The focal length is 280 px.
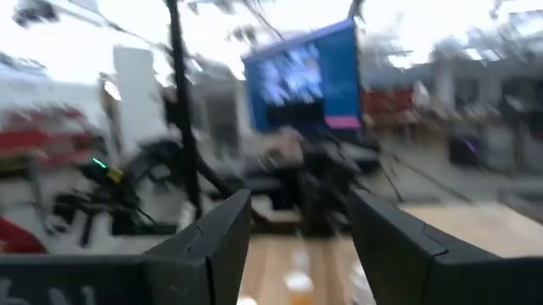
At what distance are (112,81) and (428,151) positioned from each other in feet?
13.206

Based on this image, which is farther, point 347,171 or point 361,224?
point 347,171

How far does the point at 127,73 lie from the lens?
2846mm

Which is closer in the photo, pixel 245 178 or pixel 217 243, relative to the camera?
pixel 217 243

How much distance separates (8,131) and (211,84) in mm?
1889

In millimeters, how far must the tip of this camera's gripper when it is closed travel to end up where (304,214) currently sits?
714

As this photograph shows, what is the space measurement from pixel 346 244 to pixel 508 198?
108.51 inches

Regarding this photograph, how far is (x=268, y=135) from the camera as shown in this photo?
135.6cm

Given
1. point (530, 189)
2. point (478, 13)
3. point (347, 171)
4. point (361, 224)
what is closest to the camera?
point (361, 224)

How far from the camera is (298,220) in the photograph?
85.4 centimetres

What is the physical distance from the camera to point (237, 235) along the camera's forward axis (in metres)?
0.082

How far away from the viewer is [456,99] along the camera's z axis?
3.352m

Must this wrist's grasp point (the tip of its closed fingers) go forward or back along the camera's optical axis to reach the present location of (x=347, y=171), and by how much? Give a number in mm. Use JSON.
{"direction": "forward", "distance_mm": 510}

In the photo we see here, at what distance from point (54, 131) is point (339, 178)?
10.314 feet

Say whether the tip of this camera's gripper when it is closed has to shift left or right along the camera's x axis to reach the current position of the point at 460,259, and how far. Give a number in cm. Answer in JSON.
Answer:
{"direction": "right", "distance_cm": 2.7}

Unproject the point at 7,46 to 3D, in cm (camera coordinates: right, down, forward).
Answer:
(-273.8, -111.6, 279.4)

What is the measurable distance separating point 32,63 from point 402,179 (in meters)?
4.264

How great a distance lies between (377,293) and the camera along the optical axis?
82 mm

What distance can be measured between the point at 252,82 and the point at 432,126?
9.768 ft

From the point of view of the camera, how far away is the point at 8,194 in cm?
234.7

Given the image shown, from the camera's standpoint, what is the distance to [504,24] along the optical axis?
3083mm

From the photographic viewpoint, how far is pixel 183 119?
0.738 meters

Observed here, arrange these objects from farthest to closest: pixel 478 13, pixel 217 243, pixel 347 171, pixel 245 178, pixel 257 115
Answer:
pixel 478 13
pixel 257 115
pixel 245 178
pixel 347 171
pixel 217 243

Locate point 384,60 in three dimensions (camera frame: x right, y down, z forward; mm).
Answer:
(1382, -1190, 3438)

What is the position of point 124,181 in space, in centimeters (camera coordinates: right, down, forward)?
(-46.9, 8.3, 85.2)

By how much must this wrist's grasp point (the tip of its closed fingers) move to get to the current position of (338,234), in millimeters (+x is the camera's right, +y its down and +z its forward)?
(169, 207, 672)

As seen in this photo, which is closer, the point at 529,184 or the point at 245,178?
the point at 245,178
